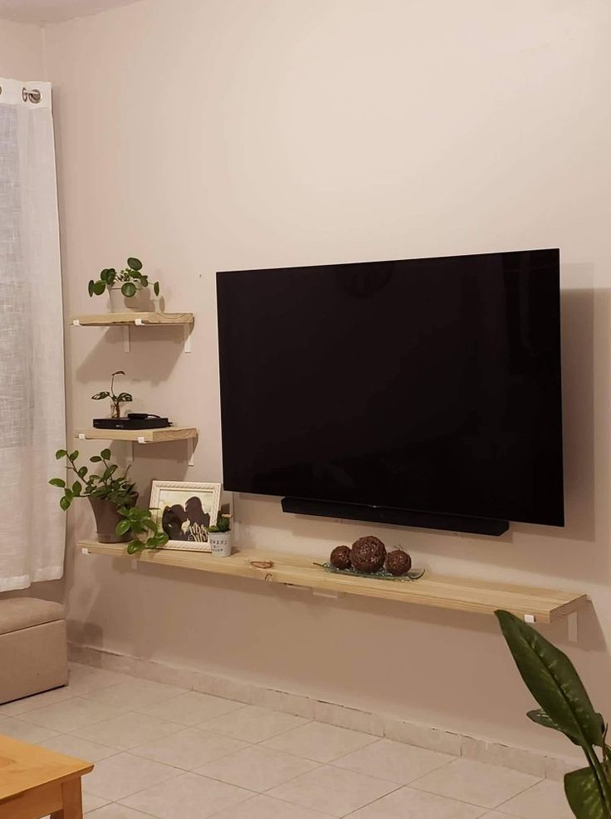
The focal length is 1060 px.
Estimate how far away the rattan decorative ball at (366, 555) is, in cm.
338.7
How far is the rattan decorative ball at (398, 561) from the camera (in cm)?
335.0
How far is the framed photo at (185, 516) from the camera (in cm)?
396.9
